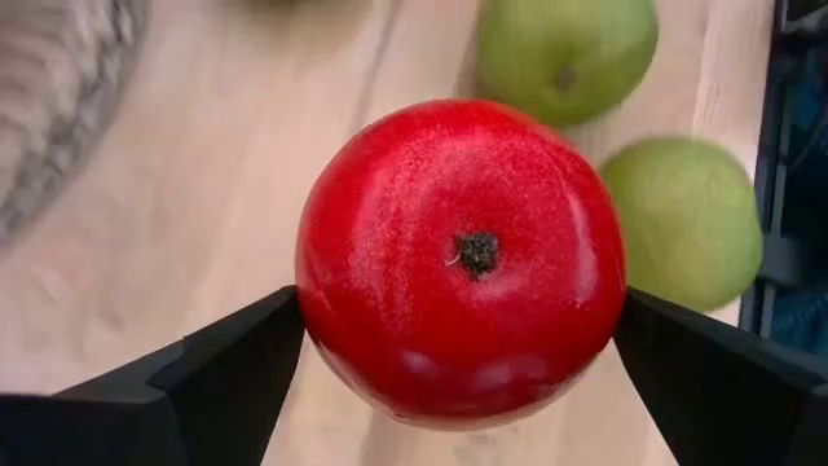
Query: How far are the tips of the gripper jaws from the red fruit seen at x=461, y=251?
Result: About 3.0 centimeters.
